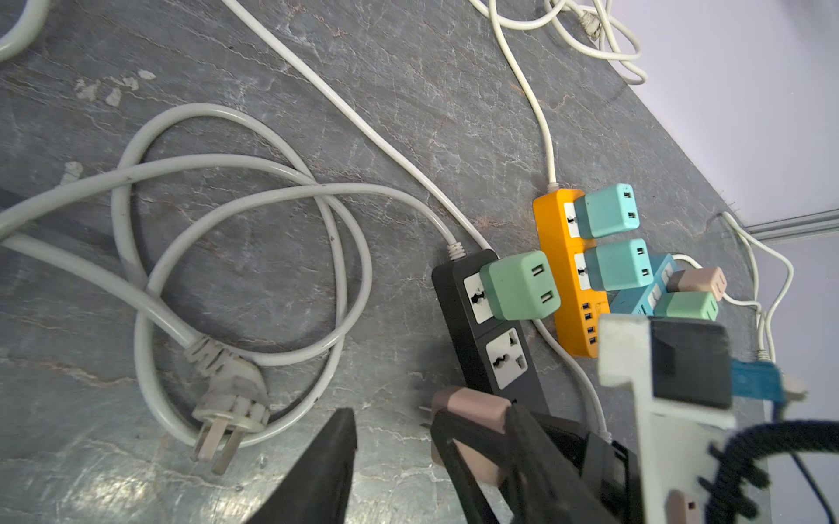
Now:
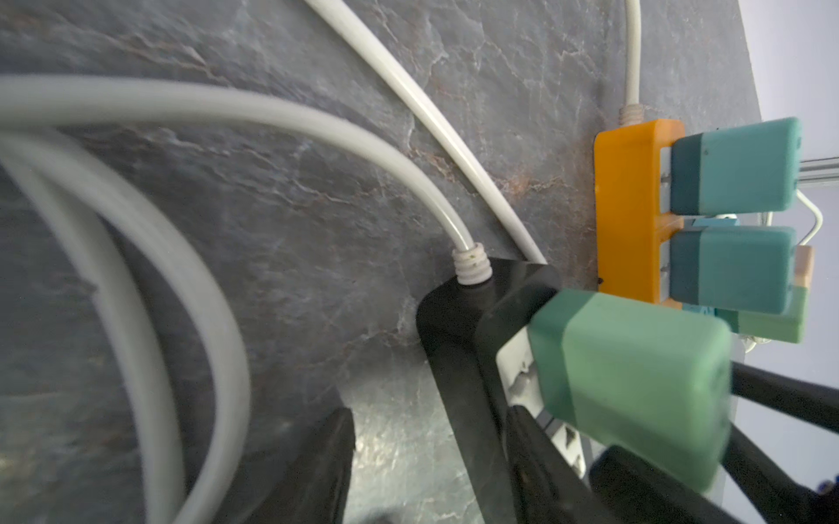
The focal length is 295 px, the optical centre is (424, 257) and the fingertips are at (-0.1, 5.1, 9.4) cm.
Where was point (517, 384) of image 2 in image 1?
[476, 298]
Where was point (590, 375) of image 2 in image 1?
[499, 282]
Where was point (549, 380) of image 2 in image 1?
[490, 296]
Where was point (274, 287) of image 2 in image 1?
[376, 251]
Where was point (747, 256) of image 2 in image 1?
[617, 256]
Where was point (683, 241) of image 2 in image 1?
[589, 253]
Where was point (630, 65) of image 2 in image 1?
[548, 163]
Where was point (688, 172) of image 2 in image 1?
[584, 215]
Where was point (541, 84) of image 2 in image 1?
[493, 176]
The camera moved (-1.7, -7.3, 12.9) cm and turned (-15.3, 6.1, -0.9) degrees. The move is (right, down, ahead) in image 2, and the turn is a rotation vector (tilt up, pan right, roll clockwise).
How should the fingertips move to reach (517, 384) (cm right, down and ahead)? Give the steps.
In image 1: (476, 298)
Lens distortion: small
Corrected for the turn = (476, 298) rotated by (15.3, -6.1, 0.9) degrees = (444, 219)
Shift in y = 219 - 384 = -165 px
Pixels from centre = 219 - 257 = -38 px
Depth = (focal length · move down - pixels from centre · move ahead) / shift = (295 · (-7.3) - (-38) · 12.9) / (-165) = (-2153.5 - (-490.2)) / (-165) = -1663.3 / (-165) = 10.1 cm
Right of the camera ≈ 3.2 cm
Down from the camera ≈ 4.1 cm
Offset = (right, down, depth) - fingertips = (3.2, 4.1, 10.1) - (-0.1, 5.1, 9.4) = (3.3, -1.0, 0.7) cm
Between the fingers? maybe
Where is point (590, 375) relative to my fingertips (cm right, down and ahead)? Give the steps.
In image 1: (499, 282)
Lens distortion: small
Corrected for the turn = (499, 282) rotated by (15.3, -6.1, 0.9) degrees = (467, 204)
Shift in y = 204 - 375 = -171 px
Pixels from centre = 204 - 257 = -53 px
Depth = (focal length · move down - pixels from centre · move ahead) / shift = (295 · (-7.3) - (-53) · 12.9) / (-171) = (-2153.5 - (-683.7)) / (-171) = -1469.8 / (-171) = 8.6 cm
Right of the camera ≈ 4.8 cm
Down from the camera ≈ 3.2 cm
Offset = (right, down, depth) - fingertips = (4.8, 3.2, 8.6) - (-0.1, 5.1, 9.4) = (4.9, -1.9, -0.8) cm
Between the fingers? no
